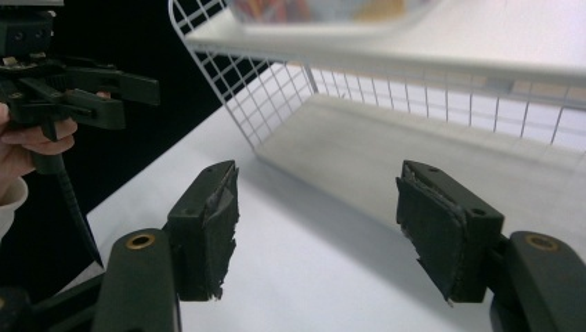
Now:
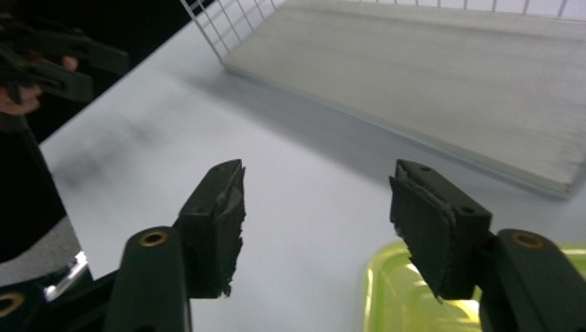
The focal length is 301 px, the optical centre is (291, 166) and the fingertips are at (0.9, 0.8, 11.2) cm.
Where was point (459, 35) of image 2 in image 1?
[466, 150]
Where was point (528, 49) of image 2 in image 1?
[527, 172]
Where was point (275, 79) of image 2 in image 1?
[304, 176]
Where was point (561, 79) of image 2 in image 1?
[557, 207]
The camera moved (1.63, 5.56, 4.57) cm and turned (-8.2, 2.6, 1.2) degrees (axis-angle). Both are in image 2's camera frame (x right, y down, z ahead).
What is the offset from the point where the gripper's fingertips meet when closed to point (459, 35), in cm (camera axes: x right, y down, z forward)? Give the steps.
Same point in image 1: (466, 150)
Lens distortion: small
Without the rotation = (466, 150) rotated by (8.2, -2.6, -1.2) degrees = (450, 104)
Parallax in y = 104 − 35 = 69 px
Pixels from centre = 104 − 166 = -62 px
Depth = (focal length × move down − pixels from centre × move ahead) / parallax = (301 × 5.56 − (-62) × 4.57) / 69 = (1673.56 − (-283.34)) / 69 = 1956.9 / 69 = 28.4 cm
Right of the camera ≈ 16.1 cm
Down from the camera ≈ -12.5 cm
From the fingertips = (right, down, depth) − fingertips = (16.1, -12.5, 28.4) − (0.9, 0.8, 11.2) = (15.2, -13.3, 17.2) cm
Would closing now pinch that exact spot? no
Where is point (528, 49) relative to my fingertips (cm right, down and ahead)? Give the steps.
Same point in image 1: (527, 172)
Lens distortion: small
Without the rotation = (527, 172) rotated by (8.2, -2.6, -1.2) degrees = (507, 125)
Parallax in y = 125 − 49 = 76 px
Pixels from centre = 125 − 166 = -41 px
Depth = (focal length × move down − pixels from centre × move ahead) / parallax = (301 × 5.56 − (-41) × 4.57) / 76 = (1673.56 − (-187.37)) / 76 = 1860.93 / 76 = 24.5 cm
Right of the camera ≈ 19.5 cm
Down from the camera ≈ -9.7 cm
From the fingertips = (right, down, depth) − fingertips = (19.5, -9.7, 24.5) − (0.9, 0.8, 11.2) = (18.6, -10.5, 13.3) cm
Would closing now pinch that exact spot? no
